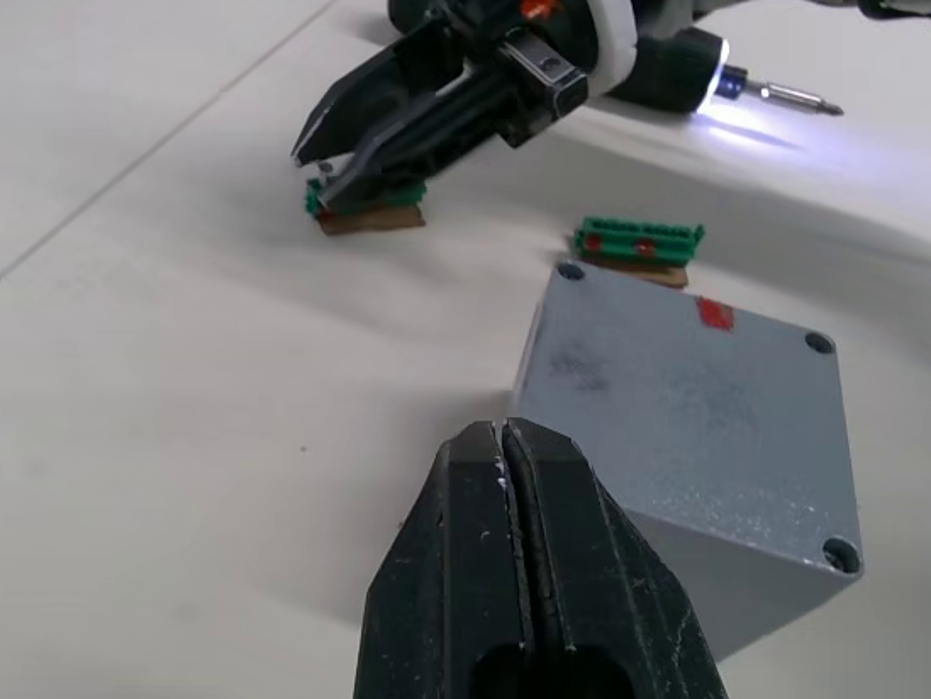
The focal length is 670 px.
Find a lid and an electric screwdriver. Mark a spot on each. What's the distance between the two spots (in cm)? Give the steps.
Lid: pixel (692, 365), depth ≈ 14.8 cm
Electric screwdriver: pixel (692, 73), depth ≈ 30.3 cm
Gap in the image plane ≈ 15.2 cm
Depth gap = 30.3 − 14.8 = 15.5 cm
Distance = √(gap in the image plane² + depth gap²) = √(15.2² + 15.5²) = 21.7 cm
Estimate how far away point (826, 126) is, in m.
0.324
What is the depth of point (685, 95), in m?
0.308
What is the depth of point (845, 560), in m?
0.122
